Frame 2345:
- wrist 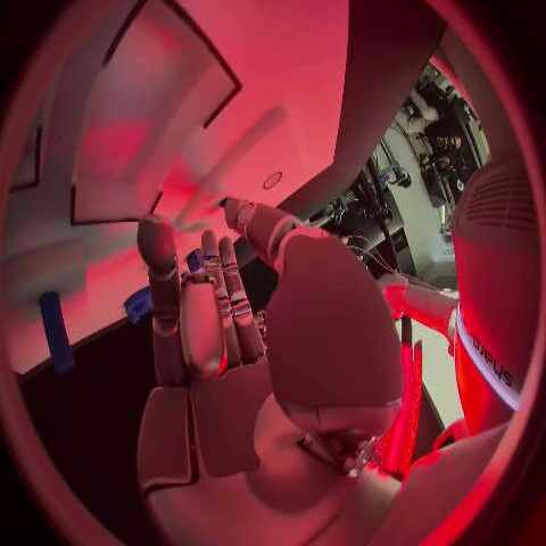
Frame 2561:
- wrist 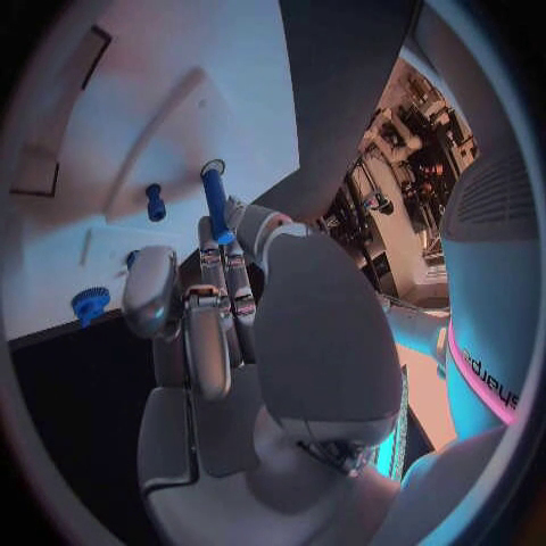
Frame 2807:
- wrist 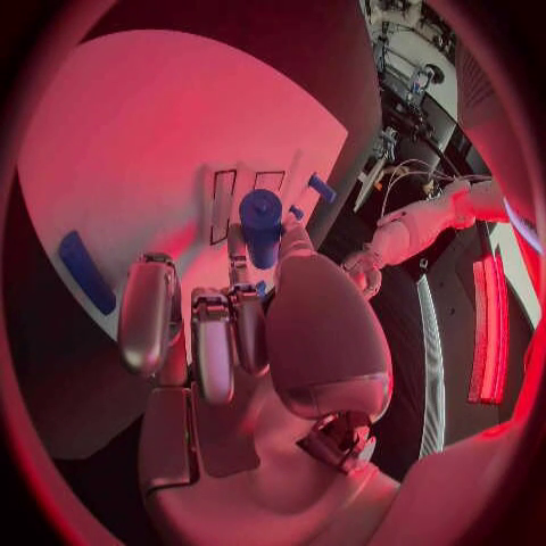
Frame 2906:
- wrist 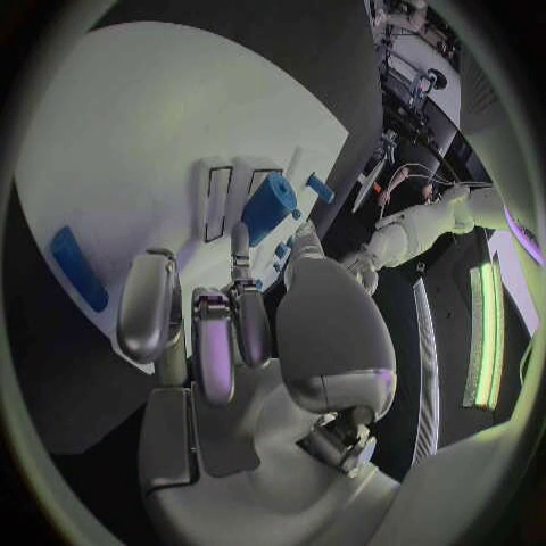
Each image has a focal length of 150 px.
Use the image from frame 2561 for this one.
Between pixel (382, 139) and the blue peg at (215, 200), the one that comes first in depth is the blue peg at (215, 200).
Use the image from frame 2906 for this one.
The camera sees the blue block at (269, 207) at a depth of 12.2 cm.
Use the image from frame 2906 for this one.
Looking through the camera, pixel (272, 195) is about 11.5 cm away.
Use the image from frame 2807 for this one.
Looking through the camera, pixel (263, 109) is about 9.7 cm away.
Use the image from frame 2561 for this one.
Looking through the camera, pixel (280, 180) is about 20.4 cm away.
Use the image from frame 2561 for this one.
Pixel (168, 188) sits 10.2 cm from the camera.
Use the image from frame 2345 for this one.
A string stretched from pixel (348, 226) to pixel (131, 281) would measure 147.8 cm.
